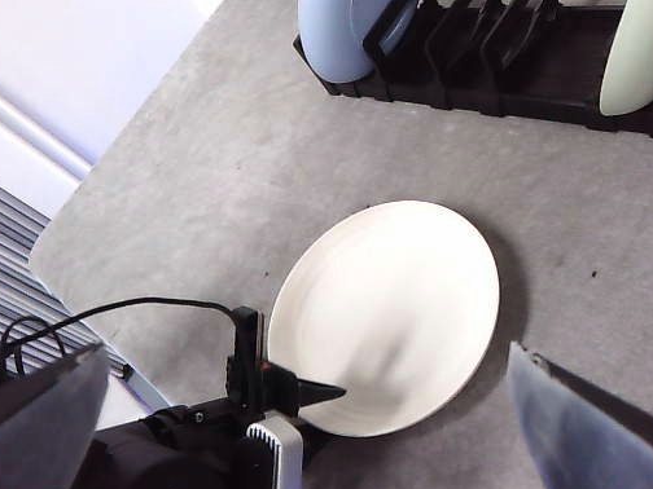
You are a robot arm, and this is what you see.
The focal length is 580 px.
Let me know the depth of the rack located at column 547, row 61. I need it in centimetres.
Around 51.4 cm.

